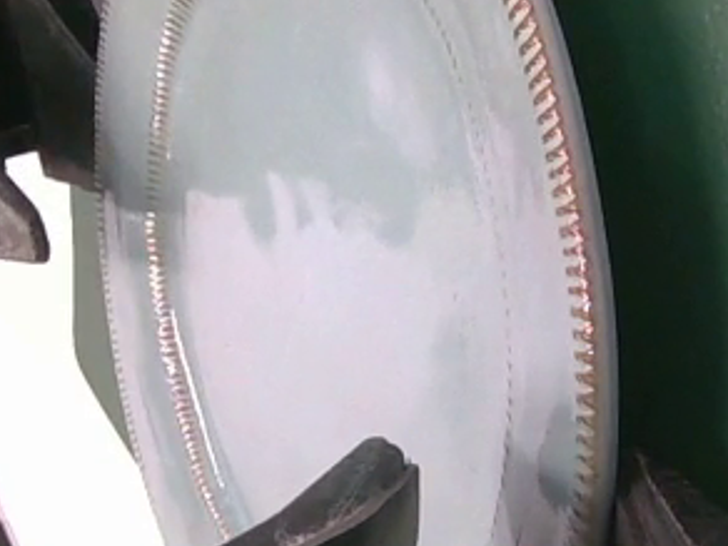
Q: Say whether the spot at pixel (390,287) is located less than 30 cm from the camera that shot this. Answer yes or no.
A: yes
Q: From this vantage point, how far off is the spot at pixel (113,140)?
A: about 29.7 cm
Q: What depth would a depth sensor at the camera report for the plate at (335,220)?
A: about 20.8 cm
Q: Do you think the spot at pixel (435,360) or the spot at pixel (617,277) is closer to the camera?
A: the spot at pixel (617,277)
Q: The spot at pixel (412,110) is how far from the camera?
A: about 17.6 cm
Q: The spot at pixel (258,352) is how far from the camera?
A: about 25.0 cm
